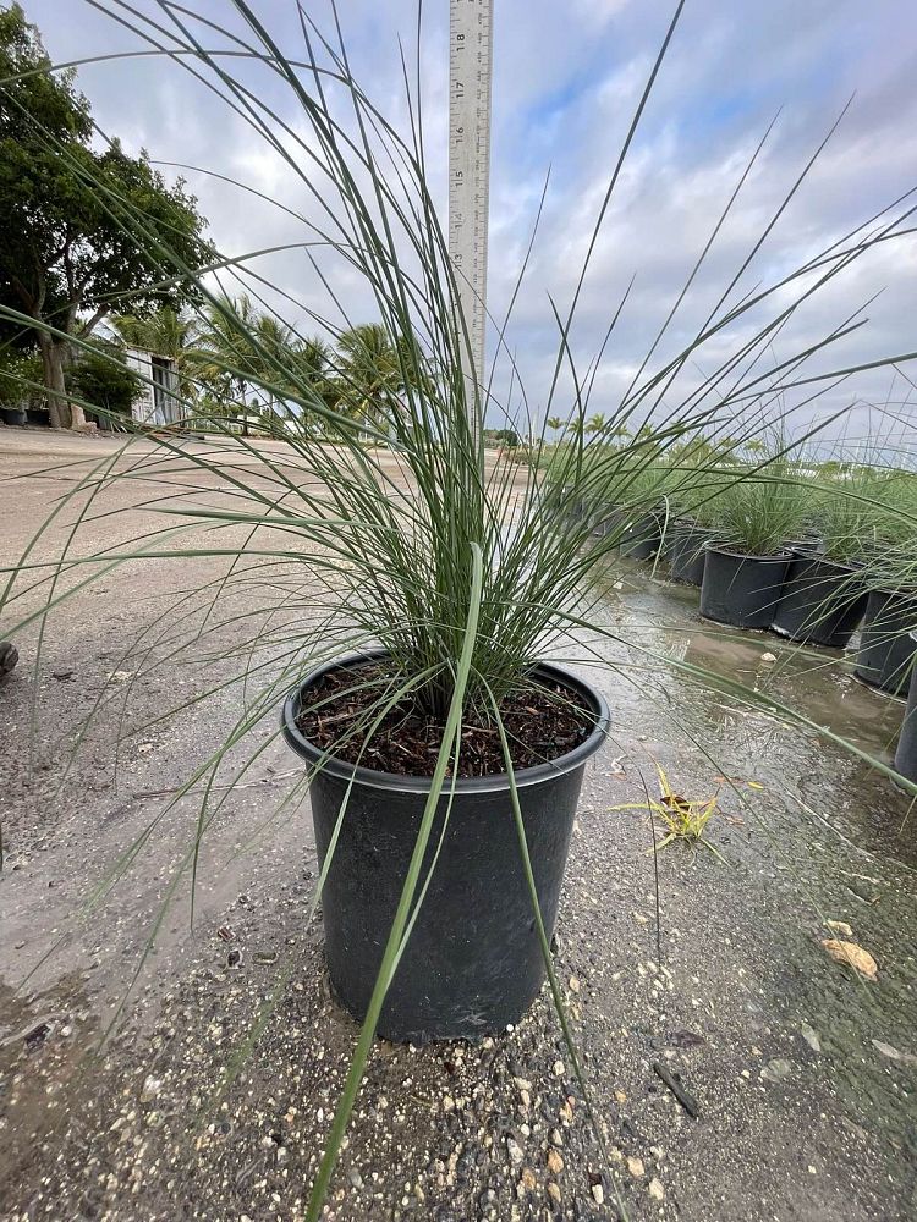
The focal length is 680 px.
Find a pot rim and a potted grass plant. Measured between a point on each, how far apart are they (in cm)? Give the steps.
Pot rim: pixel (424, 781), depth ≈ 56.9 cm
Potted grass plant: pixel (829, 567), depth ≈ 172.4 cm
Difference in the image plane ≈ 99.9 cm
Depth difference = 172.4 − 56.9 = 115.5 cm
Straight-line distance = √(difference in the image plane² + depth difference²) = √(99.9² + 115.5²) = 152.7 cm
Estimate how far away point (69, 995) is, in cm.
69.1
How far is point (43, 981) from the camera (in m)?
0.70
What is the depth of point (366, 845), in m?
0.62
